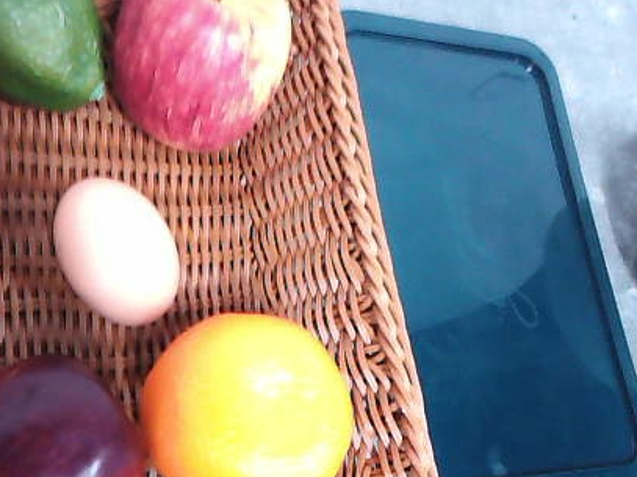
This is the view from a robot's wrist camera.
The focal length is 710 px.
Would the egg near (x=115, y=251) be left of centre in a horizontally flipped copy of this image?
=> no
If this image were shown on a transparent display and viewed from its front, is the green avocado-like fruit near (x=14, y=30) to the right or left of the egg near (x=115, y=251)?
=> left
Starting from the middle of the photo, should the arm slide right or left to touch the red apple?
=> left
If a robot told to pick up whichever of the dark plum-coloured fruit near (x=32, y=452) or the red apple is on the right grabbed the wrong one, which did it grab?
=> the dark plum-coloured fruit
